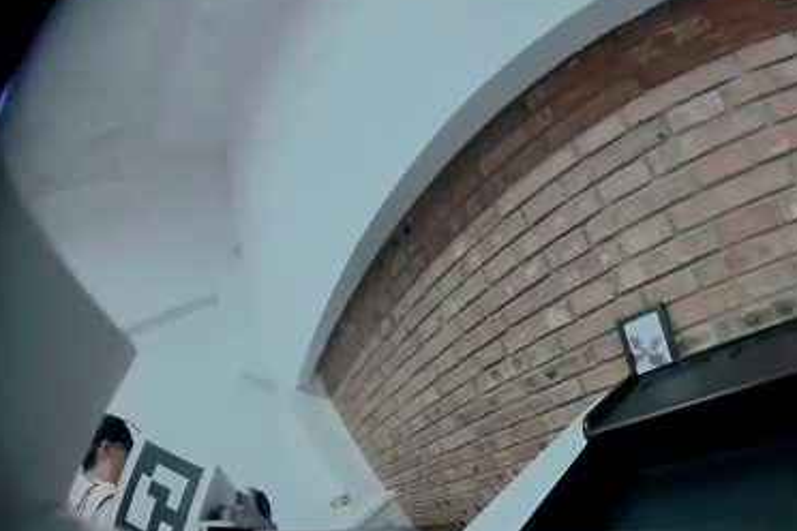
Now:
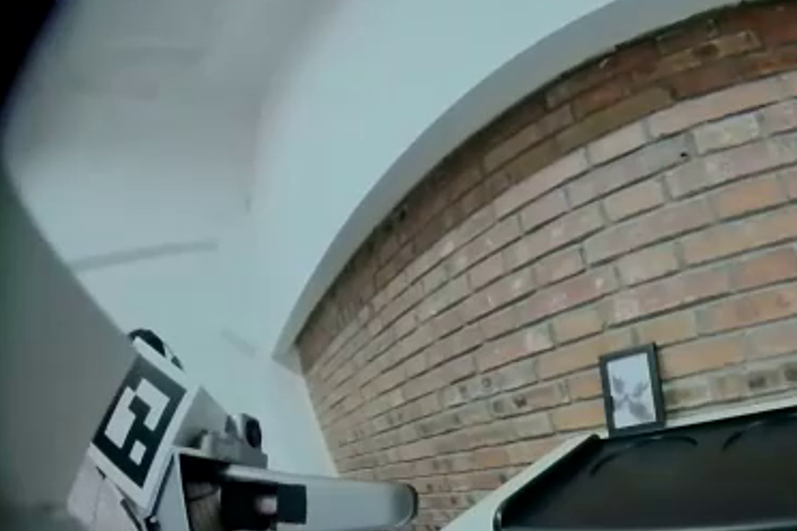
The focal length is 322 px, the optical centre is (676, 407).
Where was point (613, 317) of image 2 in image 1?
[622, 286]
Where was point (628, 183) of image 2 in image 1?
[616, 167]
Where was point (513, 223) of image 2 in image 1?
[517, 219]
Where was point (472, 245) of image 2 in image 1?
[482, 244]
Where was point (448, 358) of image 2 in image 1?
[477, 349]
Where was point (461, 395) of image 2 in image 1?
[494, 378]
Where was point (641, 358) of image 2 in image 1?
[652, 316]
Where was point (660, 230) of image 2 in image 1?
[651, 204]
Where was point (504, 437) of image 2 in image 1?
[540, 408]
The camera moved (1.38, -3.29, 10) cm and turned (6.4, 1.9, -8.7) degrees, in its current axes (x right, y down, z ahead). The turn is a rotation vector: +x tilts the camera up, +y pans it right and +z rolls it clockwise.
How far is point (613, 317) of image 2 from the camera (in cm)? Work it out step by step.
Same point in image 1: (622, 286)
Lens distortion: small
With the camera's turn undone = (622, 286) rotated by (-6.4, -1.9, 8.7) degrees = (629, 318)
Parallax in x = 629 - 613 = 16 px
Pixels from centre = 629 - 676 = -47 px
Depth = (focal length × move right - pixels from centre × move ahead) / parallax = (322 × 1.38 - (-47) × 10) / 16 = (444.36 - (-470)) / 16 = 914.36 / 16 = 57.1 cm
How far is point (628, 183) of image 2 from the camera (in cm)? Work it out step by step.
Same point in image 1: (616, 167)
Lens distortion: too large to triangulate
Estimated depth ≈ 48.7 cm
